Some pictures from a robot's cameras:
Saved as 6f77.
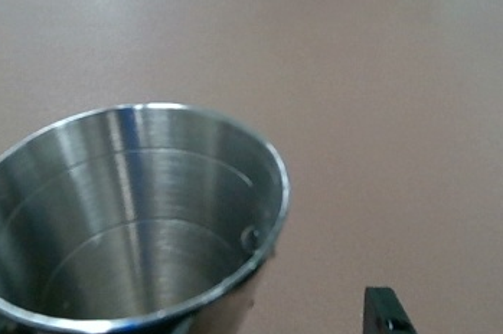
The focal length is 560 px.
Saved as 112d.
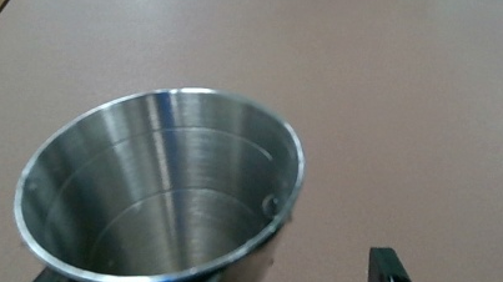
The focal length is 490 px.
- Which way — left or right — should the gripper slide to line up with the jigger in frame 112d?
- left
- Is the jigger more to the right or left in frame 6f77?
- left
